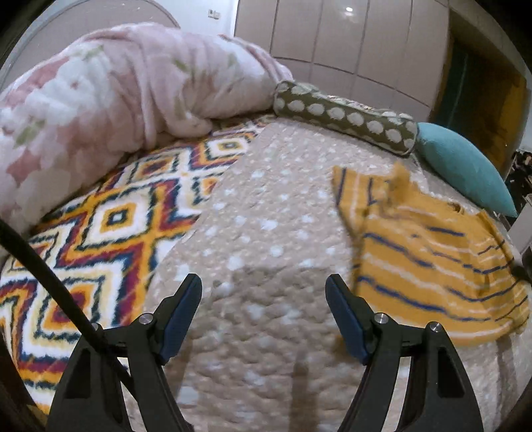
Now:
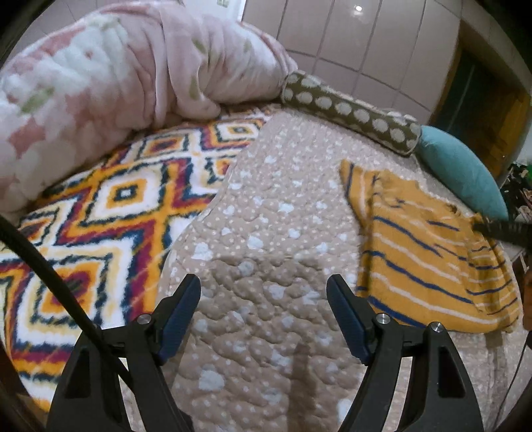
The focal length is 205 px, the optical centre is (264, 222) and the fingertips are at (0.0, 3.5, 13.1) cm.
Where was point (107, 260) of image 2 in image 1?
[101, 281]
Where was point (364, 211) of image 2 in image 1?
[355, 222]
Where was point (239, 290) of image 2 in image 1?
[218, 310]
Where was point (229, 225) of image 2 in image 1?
[211, 245]
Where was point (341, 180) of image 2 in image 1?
[332, 190]
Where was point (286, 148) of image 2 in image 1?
[275, 160]
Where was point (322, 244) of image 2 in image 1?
[307, 260]
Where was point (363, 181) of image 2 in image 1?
[356, 189]
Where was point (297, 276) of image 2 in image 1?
[278, 295]
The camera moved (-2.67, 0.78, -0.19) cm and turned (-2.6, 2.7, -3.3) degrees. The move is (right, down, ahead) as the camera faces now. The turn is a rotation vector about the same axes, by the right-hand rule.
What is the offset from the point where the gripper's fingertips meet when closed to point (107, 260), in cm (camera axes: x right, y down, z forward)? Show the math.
Same point in image 1: (101, 281)
Lens distortion: too large to triangulate
Depth by eye ≈ 13.7 cm
Right of the camera ≈ -13.5 cm
Down from the camera ≈ 3.2 cm
From the fingertips = (right, down, depth) - fingertips = (-13.5, 3.2, 13.7) - (0.0, 3.5, 13.1) = (-13.5, -0.3, 0.6) cm
Would closing now pinch that exact spot? no
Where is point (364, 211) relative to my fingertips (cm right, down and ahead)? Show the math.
Same point in image 1: (355, 222)
Lens distortion: too large to triangulate
Depth by eye ≈ 21.6 cm
Right of the camera ≈ 11.5 cm
Down from the camera ≈ -1.3 cm
From the fingertips = (right, down, depth) - fingertips = (11.5, -1.3, 21.6) - (0.0, 3.5, 13.1) = (11.5, -4.8, 8.5) cm
Would closing now pinch that exact spot? no
